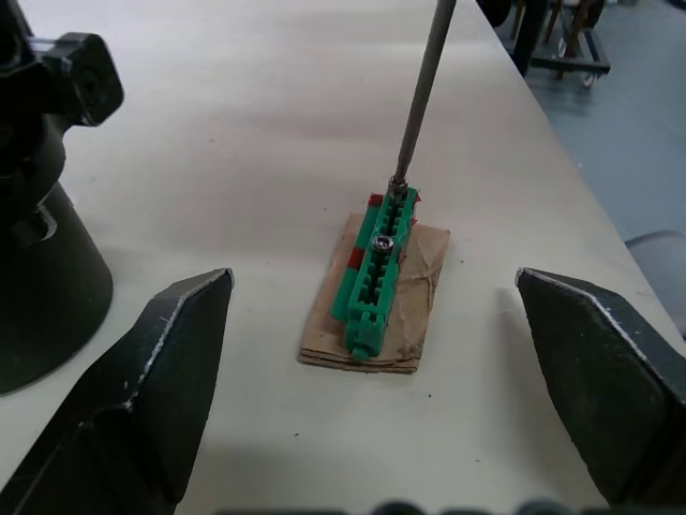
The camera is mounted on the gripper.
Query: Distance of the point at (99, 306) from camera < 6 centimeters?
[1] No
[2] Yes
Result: [1]
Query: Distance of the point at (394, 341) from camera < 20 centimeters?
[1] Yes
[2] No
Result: [1]
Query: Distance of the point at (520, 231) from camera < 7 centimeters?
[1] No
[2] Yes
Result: [1]
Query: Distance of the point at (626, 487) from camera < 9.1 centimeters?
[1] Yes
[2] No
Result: [1]
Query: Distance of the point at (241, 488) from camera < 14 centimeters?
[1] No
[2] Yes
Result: [2]
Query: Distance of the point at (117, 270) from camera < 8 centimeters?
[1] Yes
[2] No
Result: [2]
